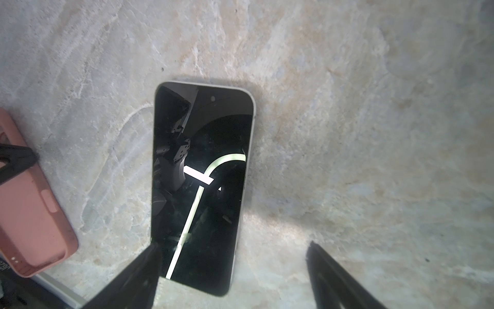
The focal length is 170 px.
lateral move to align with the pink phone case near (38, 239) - Left 196mm
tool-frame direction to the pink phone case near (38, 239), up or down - Down
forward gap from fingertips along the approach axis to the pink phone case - 60mm
